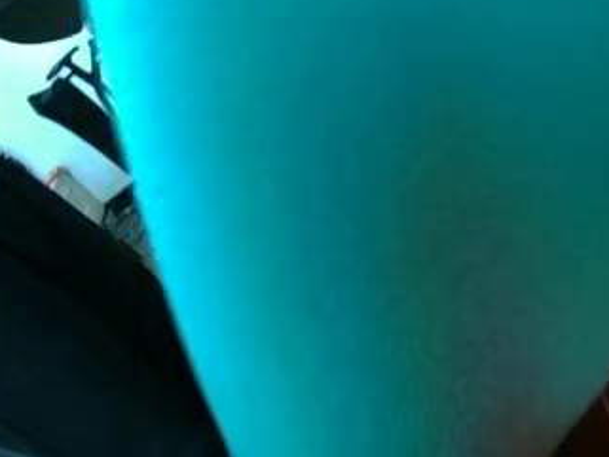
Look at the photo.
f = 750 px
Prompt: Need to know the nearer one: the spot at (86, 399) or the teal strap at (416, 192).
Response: the teal strap at (416, 192)

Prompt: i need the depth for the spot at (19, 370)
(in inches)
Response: 33.0 inches

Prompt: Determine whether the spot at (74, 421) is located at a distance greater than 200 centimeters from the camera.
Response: no

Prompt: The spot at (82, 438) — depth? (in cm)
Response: 87.7 centimeters

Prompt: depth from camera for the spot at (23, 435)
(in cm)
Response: 86.8 centimeters

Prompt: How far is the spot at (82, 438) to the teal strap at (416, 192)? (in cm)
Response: 90.2 centimeters

